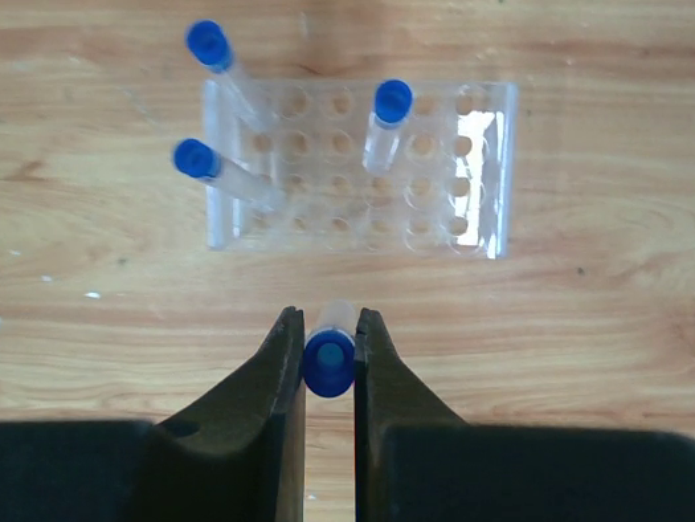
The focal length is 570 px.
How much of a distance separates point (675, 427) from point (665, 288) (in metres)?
0.077

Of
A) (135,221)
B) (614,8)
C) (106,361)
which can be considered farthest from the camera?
(106,361)

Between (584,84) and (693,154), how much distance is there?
6.2cm

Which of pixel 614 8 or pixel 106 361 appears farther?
pixel 106 361

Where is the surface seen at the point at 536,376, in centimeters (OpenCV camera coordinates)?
(9.9, 6.0, 29.6)

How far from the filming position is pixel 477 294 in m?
0.288

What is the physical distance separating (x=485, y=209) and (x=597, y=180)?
0.181 feet

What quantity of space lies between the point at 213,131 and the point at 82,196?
7.9 cm

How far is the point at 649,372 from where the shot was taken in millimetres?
290

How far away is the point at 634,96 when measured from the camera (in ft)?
0.849

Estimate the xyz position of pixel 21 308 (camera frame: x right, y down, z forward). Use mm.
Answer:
(-176, 25, 311)

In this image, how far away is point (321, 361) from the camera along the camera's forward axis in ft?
0.344

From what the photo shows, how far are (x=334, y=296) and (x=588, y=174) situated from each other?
0.454 ft

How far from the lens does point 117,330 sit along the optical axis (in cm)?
31.0

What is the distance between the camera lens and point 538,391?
0.976 ft

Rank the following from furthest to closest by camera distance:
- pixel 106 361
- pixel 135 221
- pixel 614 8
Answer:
pixel 106 361
pixel 135 221
pixel 614 8

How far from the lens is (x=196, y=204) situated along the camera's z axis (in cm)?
28.9

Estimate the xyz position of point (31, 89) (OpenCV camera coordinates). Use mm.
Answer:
(-157, -85, 282)

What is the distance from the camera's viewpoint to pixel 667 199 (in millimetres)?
268

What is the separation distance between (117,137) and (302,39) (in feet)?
0.344

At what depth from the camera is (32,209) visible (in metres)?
0.297

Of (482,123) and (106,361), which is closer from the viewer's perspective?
(482,123)

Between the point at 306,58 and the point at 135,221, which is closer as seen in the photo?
the point at 306,58
